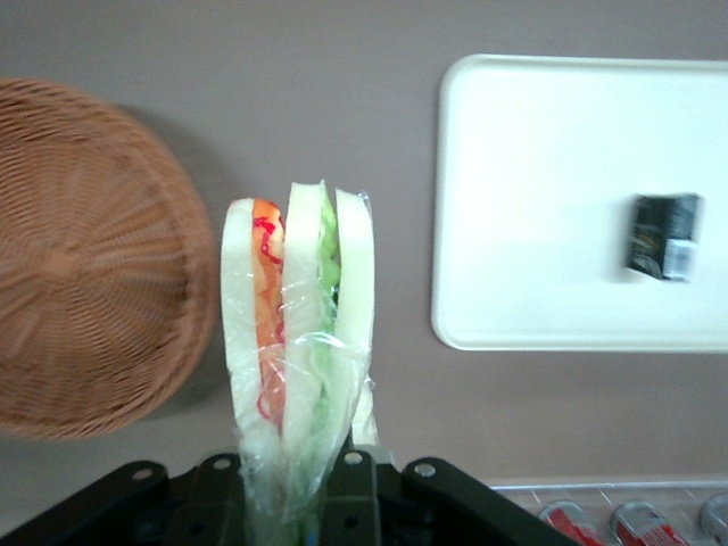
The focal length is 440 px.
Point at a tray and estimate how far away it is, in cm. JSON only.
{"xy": [535, 217], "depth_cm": 41.2}
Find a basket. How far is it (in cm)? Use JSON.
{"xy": [104, 262], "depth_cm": 39.2}
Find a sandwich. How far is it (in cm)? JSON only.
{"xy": [298, 342], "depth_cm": 13.2}
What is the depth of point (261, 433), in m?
0.121
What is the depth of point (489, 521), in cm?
9.2
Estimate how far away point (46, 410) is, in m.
0.391
